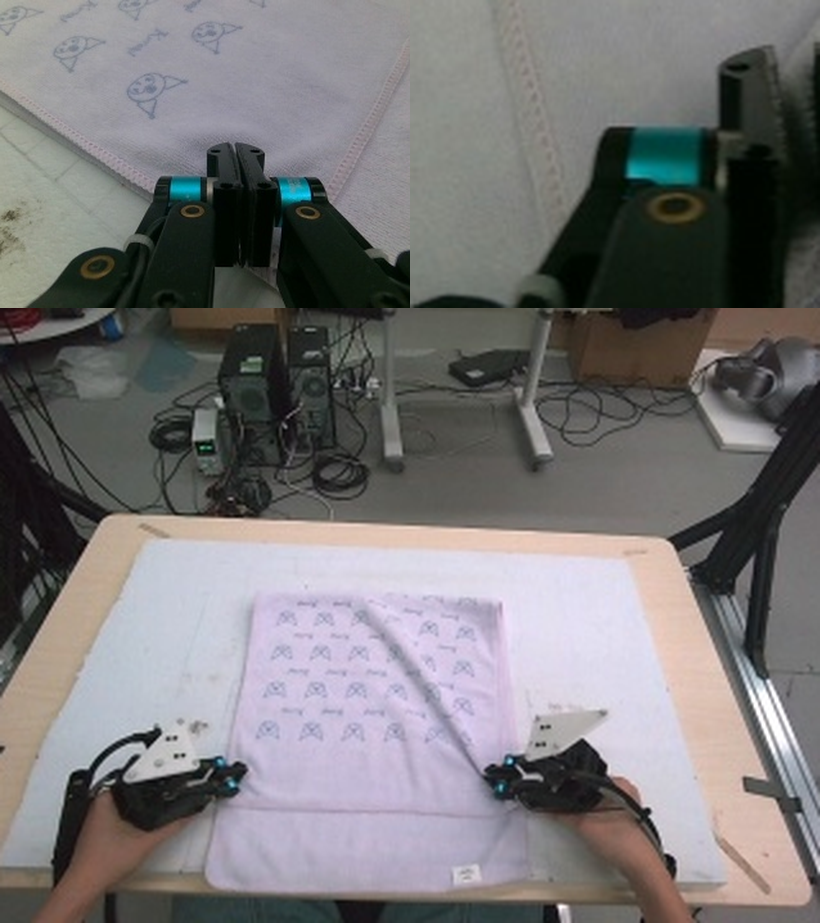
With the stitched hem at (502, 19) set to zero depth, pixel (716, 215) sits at -68 mm.
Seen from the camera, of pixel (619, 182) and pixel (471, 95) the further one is pixel (471, 95).
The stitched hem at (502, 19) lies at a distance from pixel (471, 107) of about 20 mm.
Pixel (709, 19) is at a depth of 125 mm.
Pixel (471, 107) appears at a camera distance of 131 mm.
